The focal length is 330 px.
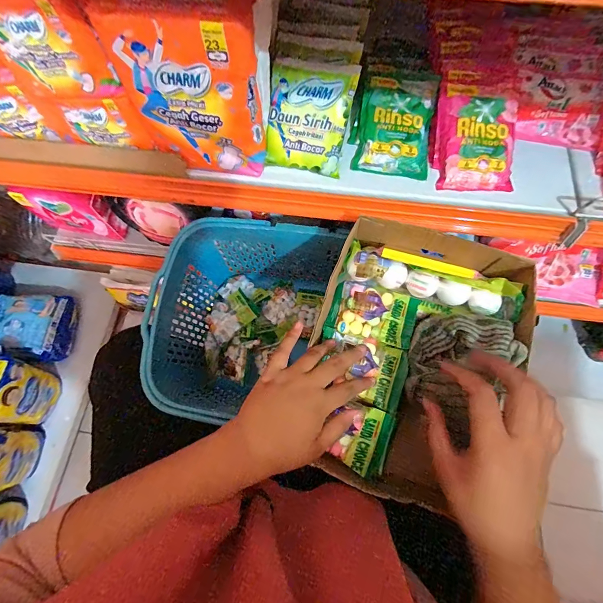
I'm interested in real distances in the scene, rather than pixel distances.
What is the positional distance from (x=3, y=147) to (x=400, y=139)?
1.709 feet

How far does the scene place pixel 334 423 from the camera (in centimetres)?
31.8

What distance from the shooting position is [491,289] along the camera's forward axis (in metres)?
0.385

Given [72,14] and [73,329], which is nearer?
[72,14]

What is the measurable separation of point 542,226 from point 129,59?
1.634 ft

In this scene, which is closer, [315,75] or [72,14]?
[72,14]

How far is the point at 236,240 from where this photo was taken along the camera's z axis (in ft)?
1.759

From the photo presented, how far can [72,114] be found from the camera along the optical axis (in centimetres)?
38.3

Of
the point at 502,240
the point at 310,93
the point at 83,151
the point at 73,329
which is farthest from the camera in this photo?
the point at 73,329

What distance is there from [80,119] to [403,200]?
40.1 centimetres

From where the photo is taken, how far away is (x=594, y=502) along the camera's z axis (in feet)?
3.029

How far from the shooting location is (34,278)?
43.92 inches

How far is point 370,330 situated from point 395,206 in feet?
0.541

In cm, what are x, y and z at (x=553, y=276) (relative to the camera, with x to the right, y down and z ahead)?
(46.2, -4.6, 60.9)

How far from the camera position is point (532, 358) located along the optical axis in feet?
3.327

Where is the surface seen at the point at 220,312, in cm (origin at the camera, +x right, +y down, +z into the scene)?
(-14.9, 2.0, 60.9)

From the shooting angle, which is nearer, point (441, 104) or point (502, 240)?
point (441, 104)

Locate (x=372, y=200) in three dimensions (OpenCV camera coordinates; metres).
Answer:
(0.092, -0.130, 0.428)

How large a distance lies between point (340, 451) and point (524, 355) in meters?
0.215

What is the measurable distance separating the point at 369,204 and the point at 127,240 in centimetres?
56.9

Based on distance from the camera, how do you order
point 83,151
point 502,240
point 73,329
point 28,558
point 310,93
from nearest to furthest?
1. point 28,558
2. point 310,93
3. point 83,151
4. point 502,240
5. point 73,329

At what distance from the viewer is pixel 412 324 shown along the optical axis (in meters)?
0.398

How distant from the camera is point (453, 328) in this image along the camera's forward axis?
372 millimetres
